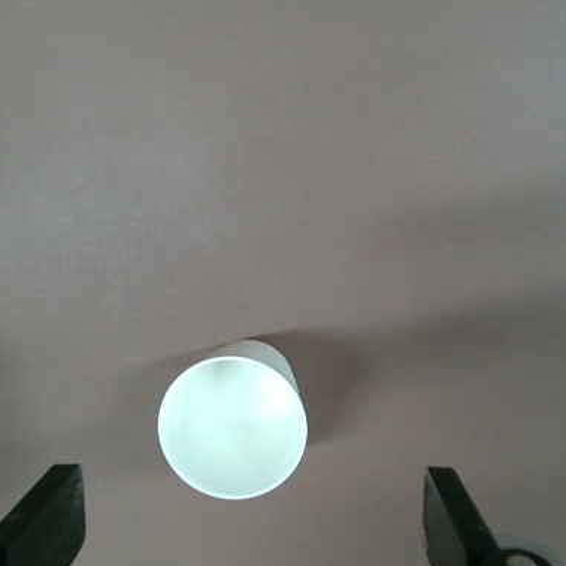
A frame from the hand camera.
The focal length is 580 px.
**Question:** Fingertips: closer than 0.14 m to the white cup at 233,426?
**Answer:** Nope.

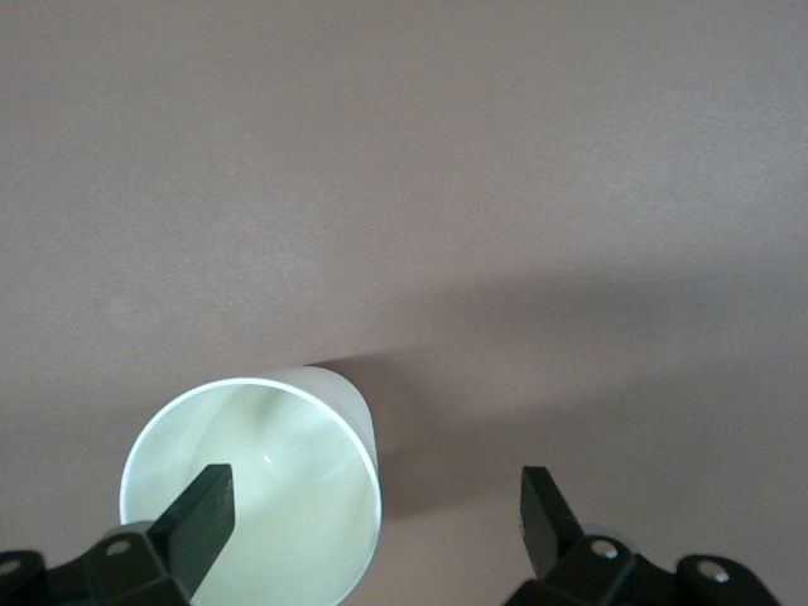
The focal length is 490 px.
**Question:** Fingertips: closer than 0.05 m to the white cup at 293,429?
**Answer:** Nope.

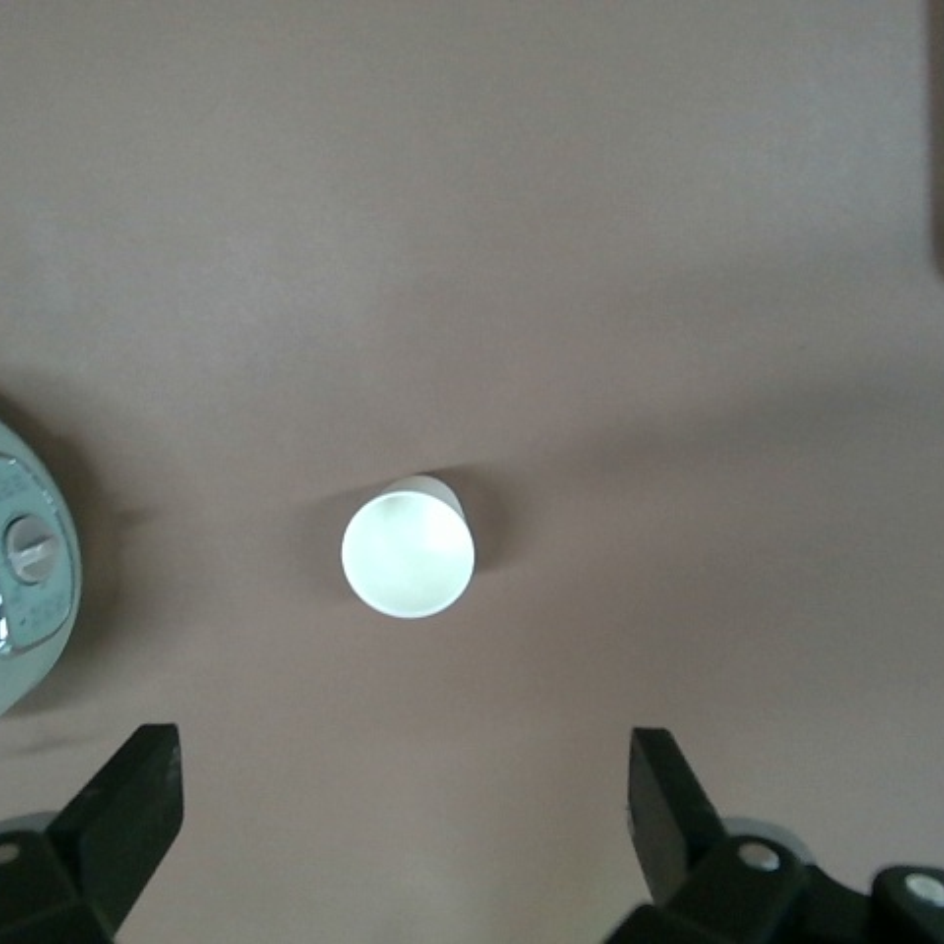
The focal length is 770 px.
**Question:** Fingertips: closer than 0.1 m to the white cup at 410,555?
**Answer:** Nope.

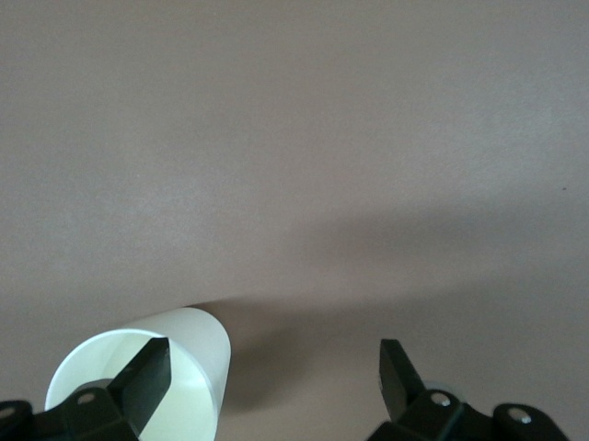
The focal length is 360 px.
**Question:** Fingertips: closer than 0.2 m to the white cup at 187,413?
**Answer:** Yep.

